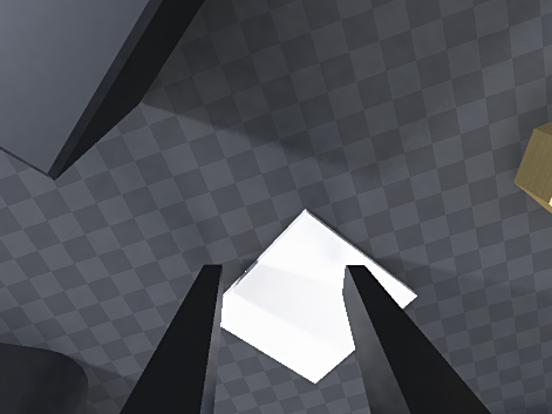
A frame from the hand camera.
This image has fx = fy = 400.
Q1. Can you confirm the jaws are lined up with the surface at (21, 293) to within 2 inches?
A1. no

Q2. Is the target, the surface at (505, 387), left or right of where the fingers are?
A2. right

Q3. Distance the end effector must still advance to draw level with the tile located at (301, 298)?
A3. roughly 0.7 centimetres

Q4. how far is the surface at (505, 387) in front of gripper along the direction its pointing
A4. roughly 1.0 centimetres

